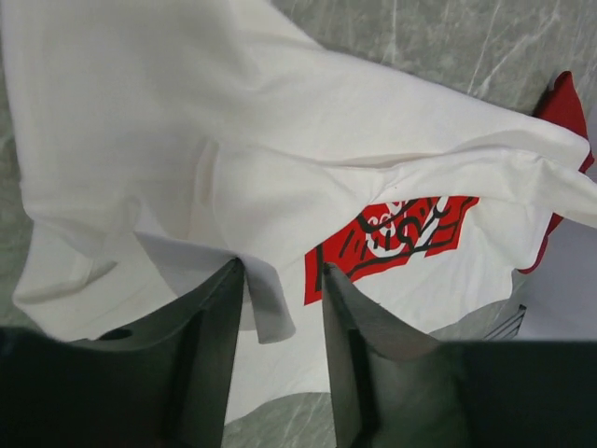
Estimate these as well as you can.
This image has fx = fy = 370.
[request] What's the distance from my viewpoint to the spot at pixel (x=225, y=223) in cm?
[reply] The spot at pixel (x=225, y=223) is at a depth of 23.8 cm.
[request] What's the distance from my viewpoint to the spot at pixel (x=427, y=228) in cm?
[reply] The spot at pixel (x=427, y=228) is at a depth of 39.4 cm.
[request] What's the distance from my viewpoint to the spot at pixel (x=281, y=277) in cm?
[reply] The spot at pixel (x=281, y=277) is at a depth of 28.0 cm.
